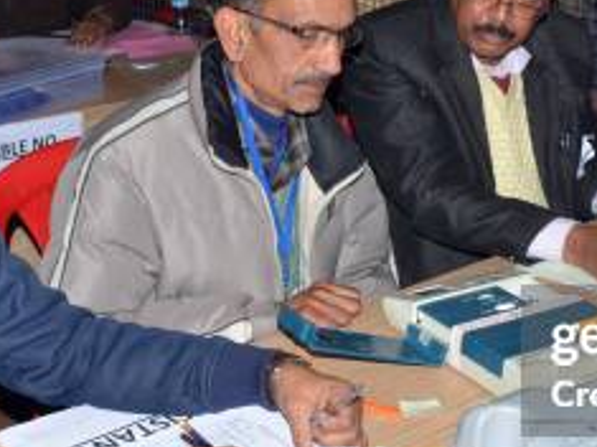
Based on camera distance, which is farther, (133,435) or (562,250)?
(562,250)

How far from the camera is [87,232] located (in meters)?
1.98

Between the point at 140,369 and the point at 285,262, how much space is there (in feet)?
1.68

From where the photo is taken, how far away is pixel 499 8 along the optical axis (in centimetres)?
241

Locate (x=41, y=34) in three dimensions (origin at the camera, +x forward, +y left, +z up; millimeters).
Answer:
(4650, 1043, 775)

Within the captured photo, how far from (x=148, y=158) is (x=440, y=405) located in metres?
0.70

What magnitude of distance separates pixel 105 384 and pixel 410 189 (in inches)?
36.3

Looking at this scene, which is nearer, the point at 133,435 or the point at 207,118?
the point at 133,435

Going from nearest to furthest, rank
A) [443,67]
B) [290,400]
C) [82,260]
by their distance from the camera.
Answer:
1. [290,400]
2. [82,260]
3. [443,67]

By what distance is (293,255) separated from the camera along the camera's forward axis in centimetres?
217

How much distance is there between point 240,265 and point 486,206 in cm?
54

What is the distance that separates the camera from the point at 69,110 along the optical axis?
3527 mm

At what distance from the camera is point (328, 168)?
7.08 ft

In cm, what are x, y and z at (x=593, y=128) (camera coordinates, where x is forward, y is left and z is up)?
(276, -74, 24)

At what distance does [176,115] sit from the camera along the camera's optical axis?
2.04 m

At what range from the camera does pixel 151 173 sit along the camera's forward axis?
201 cm

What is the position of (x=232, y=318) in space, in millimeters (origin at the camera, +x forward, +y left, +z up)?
(2044, 117, -171)

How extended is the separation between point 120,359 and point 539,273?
33.0 inches

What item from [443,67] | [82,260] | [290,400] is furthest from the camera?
[443,67]

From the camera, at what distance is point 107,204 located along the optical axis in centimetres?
198

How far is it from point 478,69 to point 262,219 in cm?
73

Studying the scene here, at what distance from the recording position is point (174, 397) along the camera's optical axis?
1.67 m
